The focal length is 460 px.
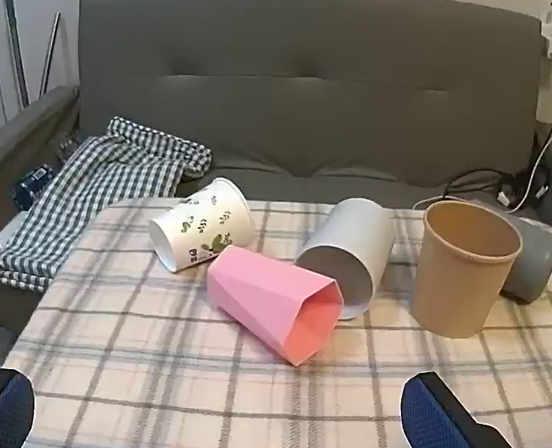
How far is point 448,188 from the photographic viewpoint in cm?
103.7

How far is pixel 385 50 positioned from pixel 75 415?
3.143ft

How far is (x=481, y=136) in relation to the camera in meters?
1.019

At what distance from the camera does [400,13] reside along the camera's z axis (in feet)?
3.090

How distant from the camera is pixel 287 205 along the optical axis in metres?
0.537

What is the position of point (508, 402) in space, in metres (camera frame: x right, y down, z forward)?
(0.179, 0.130, 0.298)

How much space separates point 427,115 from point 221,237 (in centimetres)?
77.7

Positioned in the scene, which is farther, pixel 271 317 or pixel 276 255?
pixel 276 255

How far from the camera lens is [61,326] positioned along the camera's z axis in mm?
342

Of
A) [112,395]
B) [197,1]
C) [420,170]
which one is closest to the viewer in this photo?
[112,395]

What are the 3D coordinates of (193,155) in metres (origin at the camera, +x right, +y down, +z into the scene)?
(-0.187, -0.157, 1.038)

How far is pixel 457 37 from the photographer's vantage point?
3.101ft

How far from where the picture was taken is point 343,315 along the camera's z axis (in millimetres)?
369

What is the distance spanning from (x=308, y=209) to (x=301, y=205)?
0.036 ft

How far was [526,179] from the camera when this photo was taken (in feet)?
3.329

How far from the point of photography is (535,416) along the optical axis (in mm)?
285

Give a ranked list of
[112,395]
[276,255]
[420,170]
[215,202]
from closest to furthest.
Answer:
1. [112,395]
2. [215,202]
3. [276,255]
4. [420,170]

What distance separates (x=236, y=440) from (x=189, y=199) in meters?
0.225

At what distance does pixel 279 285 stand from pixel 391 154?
81.2cm

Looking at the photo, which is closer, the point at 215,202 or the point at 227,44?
the point at 215,202

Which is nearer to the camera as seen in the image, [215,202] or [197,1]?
[215,202]

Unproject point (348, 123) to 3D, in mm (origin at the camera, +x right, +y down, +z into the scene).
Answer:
(169, -231, 1041)

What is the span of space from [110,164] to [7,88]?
613mm
